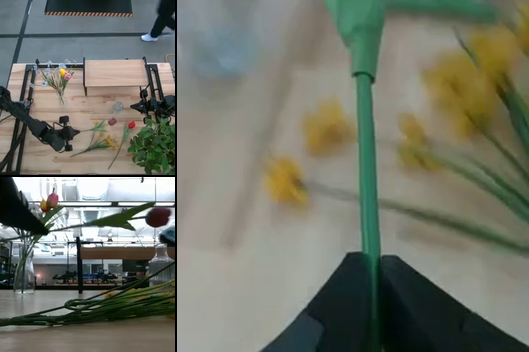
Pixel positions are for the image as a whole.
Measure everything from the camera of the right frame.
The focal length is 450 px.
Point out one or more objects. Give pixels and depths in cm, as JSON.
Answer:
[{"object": "yellow flowers", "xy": [510, 96], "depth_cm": 27.9}]

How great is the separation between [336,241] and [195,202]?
0.096 metres

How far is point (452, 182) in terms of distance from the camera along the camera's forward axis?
0.844 feet

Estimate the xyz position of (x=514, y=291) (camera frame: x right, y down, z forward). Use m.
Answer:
(0.077, 0.056, 0.213)

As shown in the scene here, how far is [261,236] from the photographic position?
9.86 inches

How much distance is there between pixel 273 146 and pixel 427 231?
118mm

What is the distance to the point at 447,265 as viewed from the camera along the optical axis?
225mm

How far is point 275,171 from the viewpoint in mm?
277

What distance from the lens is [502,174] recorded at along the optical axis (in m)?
0.256

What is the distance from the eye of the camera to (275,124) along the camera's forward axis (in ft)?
1.004

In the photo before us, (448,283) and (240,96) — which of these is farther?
(240,96)

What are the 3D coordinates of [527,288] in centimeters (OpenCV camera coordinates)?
(8.3, 5.4, 21.3)

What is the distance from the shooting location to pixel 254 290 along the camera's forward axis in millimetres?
230

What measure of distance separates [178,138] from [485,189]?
20.8cm

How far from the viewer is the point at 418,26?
35.2 centimetres

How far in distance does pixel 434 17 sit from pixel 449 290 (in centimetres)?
22.8

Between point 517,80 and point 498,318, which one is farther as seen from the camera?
point 517,80
